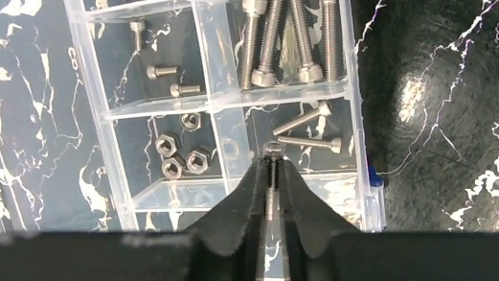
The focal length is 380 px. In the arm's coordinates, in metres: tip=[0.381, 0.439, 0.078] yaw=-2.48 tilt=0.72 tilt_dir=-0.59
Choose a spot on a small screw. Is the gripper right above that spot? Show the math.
Small screw: pixel (323, 110)
Spot straight below the gripper: (302, 133)
Gap right in the image: about 0.012 m
Gap up in the image: about 0.014 m
Image right, in the arm's axes = (cos(yaw), sin(yaw)) = (cos(-2.48), sin(-2.48)) = (-0.789, -0.614)
Image up, in the arm's axes = (-sin(yaw), cos(yaw)) = (0.614, -0.789)
Move = gap right * image right + gap up * image up = 0.012 * (-0.789, -0.614) + 0.014 * (0.614, -0.789) = (-0.001, -0.018) m
New position = tip + move = (0.381, 0.439) + (-0.001, -0.018) = (0.380, 0.421) m
Length of the move = sqrt((-0.001)^2 + (-0.018)^2) = 0.018 m
Lined up (within 0.02 m)? 0.018 < 0.02, so yes
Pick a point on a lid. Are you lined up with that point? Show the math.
Lid: pixel (31, 134)
Spot straight below the gripper: (302, 133)
Gap right in the image: about -0.191 m
Gap up in the image: about -0.011 m
Image right, in the arm's axes = (cos(yaw), sin(yaw)) = (cos(-2.48), sin(-2.48)) = (-0.789, -0.614)
Image up, in the arm's axes = (-sin(yaw), cos(yaw)) = (0.614, -0.789)
Move = gap right * image right + gap up * image up = -0.191 * (-0.789, -0.614) + (-0.011) * (0.614, -0.789) = (0.144, 0.126) m
New position = tip + move = (0.381, 0.439) + (0.144, 0.126) = (0.525, 0.565) m
Length of the move = sqrt(0.144^2 + 0.126^2) = 0.191 m
Lined up (within 0.02 m)? 0.191 >= 0.02, so no
